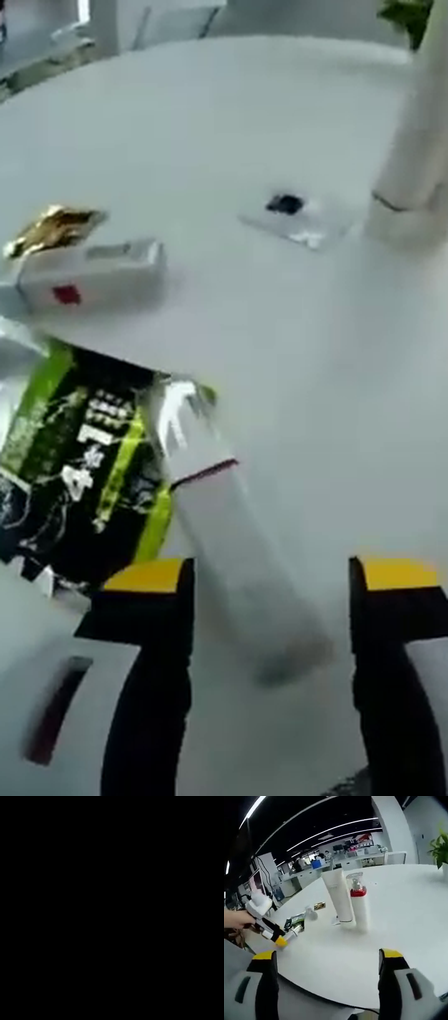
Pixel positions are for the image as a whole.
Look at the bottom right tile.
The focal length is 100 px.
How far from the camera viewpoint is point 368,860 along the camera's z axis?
4.246 metres

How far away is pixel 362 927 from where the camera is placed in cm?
27.4

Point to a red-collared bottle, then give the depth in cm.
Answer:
(359,907), 23.9 cm

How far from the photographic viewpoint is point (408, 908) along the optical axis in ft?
0.966

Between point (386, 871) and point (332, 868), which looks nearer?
point (386, 871)

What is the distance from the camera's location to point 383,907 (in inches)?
14.04

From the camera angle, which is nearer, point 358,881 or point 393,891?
point 358,881

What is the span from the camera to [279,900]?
3.680 m

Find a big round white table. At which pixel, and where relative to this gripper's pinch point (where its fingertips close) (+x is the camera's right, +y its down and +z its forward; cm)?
(403, 917), offset (23.1, -2.5, 14.6)

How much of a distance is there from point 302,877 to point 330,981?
313.5 cm

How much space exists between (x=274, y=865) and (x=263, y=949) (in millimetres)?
4757

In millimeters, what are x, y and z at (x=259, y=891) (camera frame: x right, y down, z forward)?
(-214, -46, 214)

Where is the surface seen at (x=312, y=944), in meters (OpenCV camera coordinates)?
(-0.077, 0.118, 0.299)

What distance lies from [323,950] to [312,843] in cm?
587.2

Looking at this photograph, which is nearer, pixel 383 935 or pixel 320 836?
pixel 383 935

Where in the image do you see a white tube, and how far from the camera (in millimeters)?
[336,894], 261 millimeters

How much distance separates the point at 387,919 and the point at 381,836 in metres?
5.598

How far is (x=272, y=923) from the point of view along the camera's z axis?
30.7 cm

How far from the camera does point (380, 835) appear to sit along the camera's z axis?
12.192ft

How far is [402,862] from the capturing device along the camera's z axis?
3.329 ft
